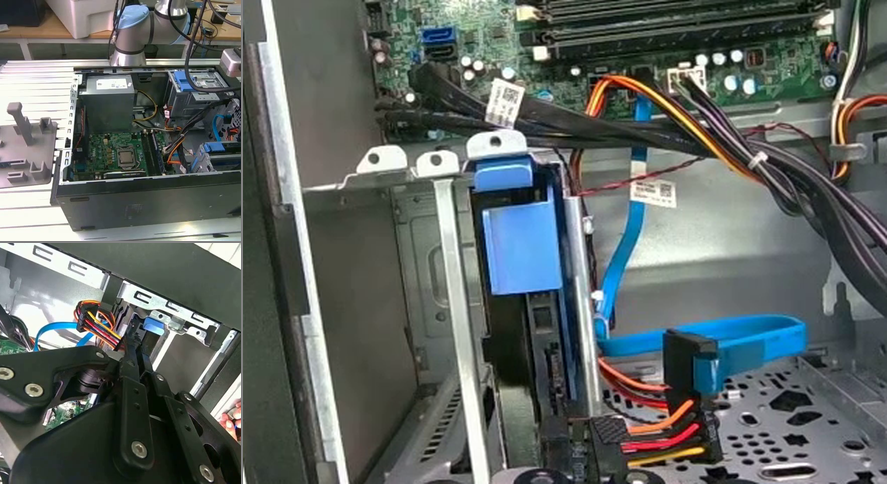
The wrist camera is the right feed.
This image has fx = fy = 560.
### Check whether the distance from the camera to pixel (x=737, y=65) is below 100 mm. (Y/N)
N.

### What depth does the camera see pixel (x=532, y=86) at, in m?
Approx. 0.297 m.

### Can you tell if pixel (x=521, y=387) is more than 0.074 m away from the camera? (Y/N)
Y.

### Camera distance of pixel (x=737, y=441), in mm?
Approx. 254 mm.

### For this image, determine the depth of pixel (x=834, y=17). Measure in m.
Approx. 0.297 m.

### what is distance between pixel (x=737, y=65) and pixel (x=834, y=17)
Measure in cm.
Approx. 5.9 cm.

